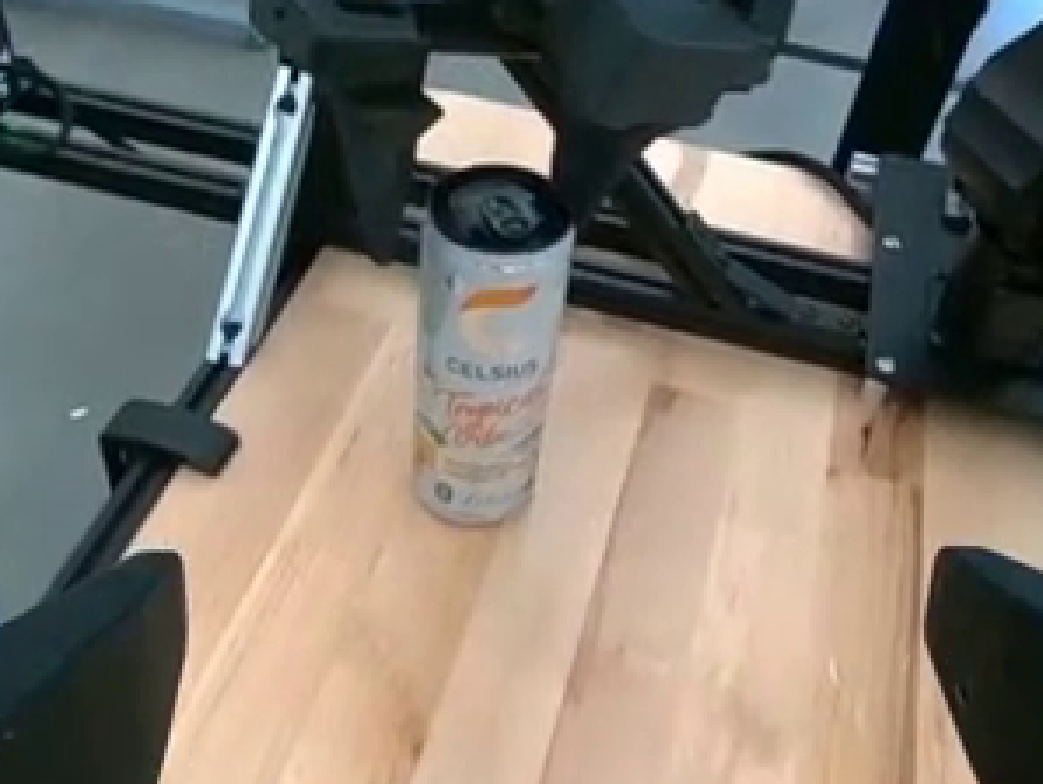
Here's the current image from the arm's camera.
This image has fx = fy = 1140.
Query: teleop here, will the upright can fit between the pads at 0.099 m open? Yes or no?
Result: yes
Query: Along the viewing direction, how far away is the upright can? (in m)
Result: 0.430
